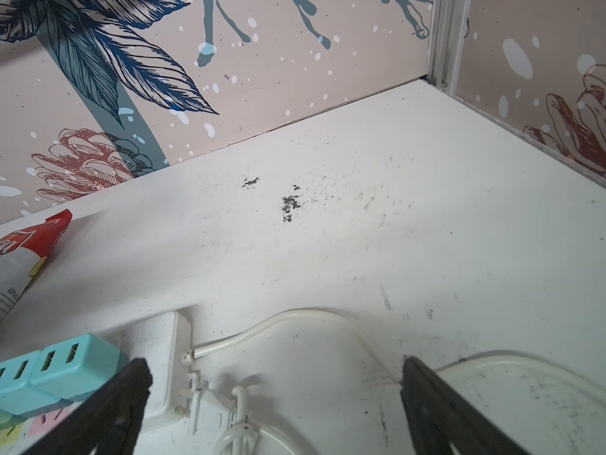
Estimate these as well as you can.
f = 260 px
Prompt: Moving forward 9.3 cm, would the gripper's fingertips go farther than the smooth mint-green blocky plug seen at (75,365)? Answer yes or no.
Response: Yes

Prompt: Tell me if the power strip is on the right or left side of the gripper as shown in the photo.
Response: left

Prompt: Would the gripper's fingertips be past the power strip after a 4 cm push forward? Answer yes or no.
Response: No

